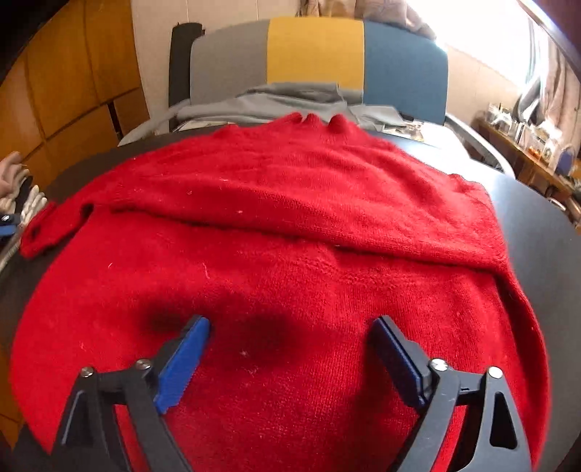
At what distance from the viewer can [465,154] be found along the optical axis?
0.526 metres

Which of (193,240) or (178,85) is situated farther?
(178,85)

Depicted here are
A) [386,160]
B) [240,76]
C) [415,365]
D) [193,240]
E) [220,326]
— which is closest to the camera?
[415,365]

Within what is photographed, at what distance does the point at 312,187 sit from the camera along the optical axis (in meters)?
0.175

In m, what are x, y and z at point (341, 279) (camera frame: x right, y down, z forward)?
(0.031, 0.014, 0.133)

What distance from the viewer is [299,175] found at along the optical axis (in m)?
0.186

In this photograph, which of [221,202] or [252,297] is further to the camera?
[221,202]

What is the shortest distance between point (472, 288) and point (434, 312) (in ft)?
0.147

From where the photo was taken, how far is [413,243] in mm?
139

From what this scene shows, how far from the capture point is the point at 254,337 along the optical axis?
11.2 centimetres

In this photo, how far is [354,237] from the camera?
0.468ft

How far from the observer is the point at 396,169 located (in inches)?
8.01

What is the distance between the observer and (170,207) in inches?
6.72

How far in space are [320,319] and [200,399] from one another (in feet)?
0.258

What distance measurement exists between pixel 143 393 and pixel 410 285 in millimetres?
150

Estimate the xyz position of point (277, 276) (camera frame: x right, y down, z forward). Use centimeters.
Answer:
(-0.7, 1.2, 13.1)

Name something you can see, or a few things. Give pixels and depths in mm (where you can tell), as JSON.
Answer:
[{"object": "dark round table", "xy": [537, 232]}, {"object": "red knitted sweater", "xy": [291, 225], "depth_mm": 148}]

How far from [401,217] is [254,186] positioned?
117 millimetres
